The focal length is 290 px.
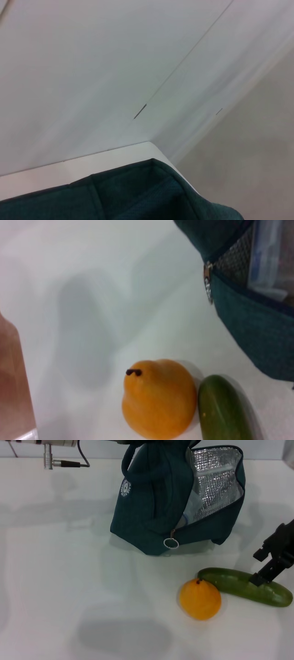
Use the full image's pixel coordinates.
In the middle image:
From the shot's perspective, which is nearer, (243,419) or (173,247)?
(243,419)

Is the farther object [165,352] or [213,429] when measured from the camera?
[165,352]

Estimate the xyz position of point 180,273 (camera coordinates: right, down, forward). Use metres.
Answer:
(0.043, -0.073, 0.370)

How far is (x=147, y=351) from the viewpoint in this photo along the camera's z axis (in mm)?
343

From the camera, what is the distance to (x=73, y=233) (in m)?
0.46

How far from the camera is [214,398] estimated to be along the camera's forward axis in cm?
25.9

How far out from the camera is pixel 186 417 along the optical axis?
0.853 feet

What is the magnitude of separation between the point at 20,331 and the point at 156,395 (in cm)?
26.1

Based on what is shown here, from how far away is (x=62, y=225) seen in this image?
1.569 feet

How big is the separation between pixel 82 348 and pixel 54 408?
0.263 feet

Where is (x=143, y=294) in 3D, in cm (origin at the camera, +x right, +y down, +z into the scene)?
(-0.4, -4.6, 37.6)

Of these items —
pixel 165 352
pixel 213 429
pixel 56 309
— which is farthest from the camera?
pixel 56 309

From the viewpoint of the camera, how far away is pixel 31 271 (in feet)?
1.50

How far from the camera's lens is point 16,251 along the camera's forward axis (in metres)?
0.49

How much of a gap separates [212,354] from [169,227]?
20.1 cm

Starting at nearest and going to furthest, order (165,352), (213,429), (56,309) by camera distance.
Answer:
(213,429)
(165,352)
(56,309)

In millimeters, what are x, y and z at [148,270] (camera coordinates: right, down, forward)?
(3, -80, 389)

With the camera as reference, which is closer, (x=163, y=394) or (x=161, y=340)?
(x=163, y=394)

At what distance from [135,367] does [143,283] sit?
15.8 centimetres

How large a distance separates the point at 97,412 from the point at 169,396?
4.75 inches

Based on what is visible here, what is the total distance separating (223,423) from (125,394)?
90mm

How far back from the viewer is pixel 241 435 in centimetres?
23.8

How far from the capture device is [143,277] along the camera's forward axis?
0.39 m
